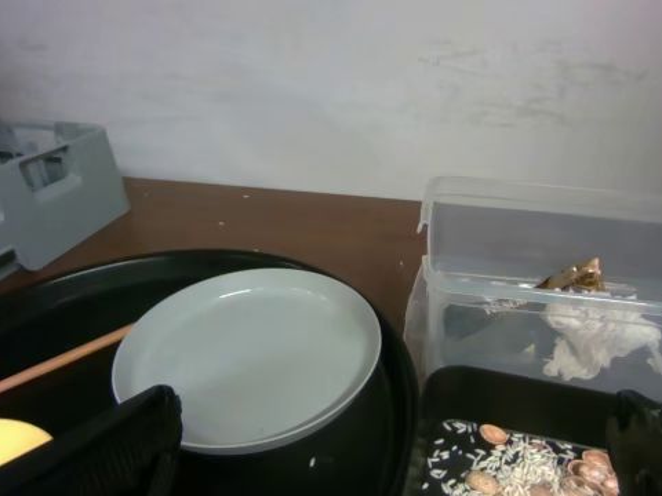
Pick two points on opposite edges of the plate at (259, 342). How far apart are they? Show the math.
Actual span ≈ 17.7 cm
Opposite edges: (113, 388), (379, 335)
Apparent span = √((379 - 113)² + (388 - 335)²) = 271 px
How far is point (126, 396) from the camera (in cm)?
28.1
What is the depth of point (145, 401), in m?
0.083
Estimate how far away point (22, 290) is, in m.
0.370
